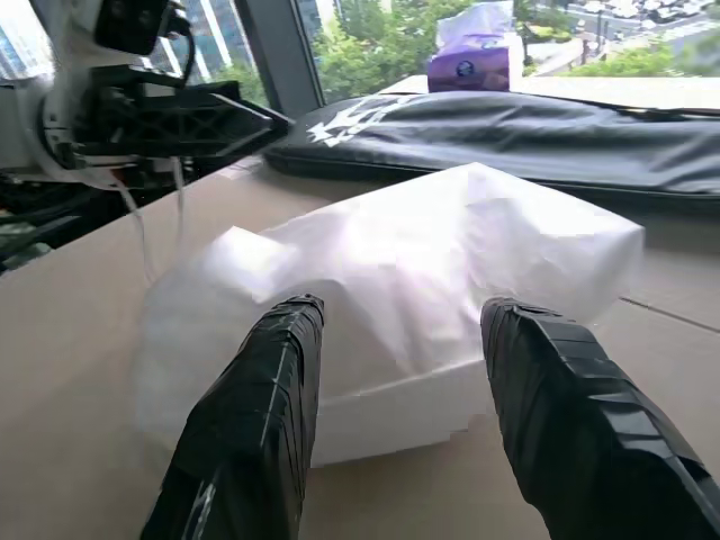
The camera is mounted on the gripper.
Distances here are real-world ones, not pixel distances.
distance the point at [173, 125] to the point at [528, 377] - 21.4 cm
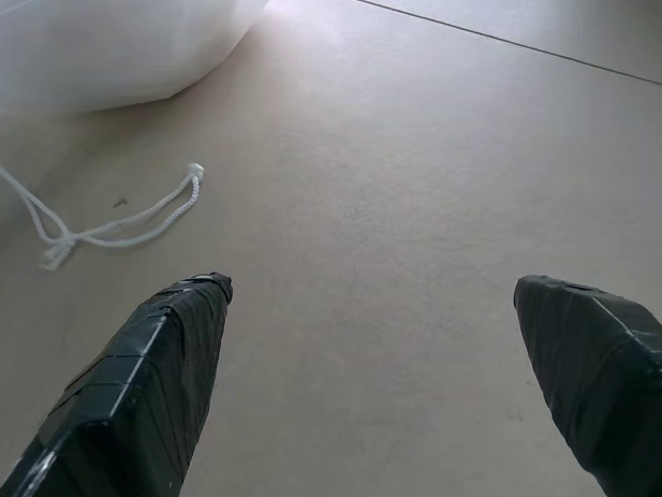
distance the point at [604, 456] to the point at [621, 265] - 12.8 cm
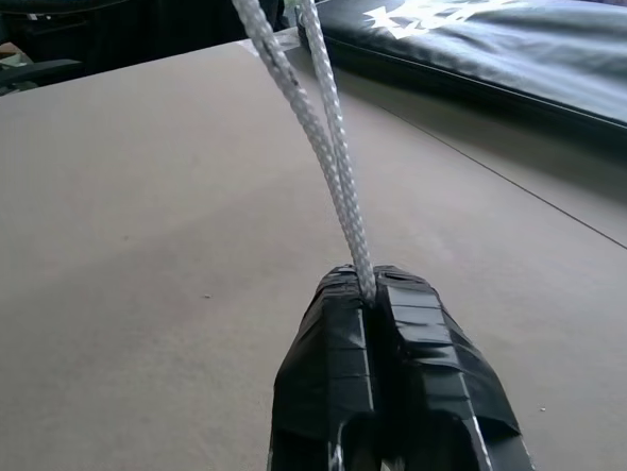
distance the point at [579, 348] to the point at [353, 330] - 13.0 cm
